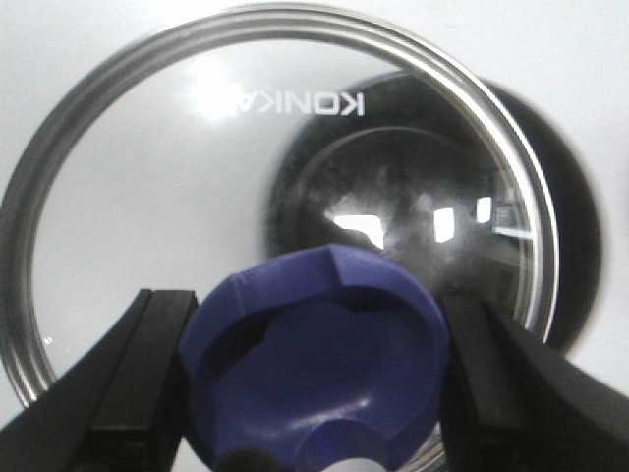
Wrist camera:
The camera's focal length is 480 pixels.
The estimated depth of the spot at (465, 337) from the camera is 10 centimetres.
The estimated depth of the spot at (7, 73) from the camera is 32 centimetres.
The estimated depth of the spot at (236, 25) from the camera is 17 centimetres.
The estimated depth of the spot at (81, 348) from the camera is 29 centimetres.
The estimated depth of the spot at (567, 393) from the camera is 7 centimetres.
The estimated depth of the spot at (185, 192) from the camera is 32 centimetres.
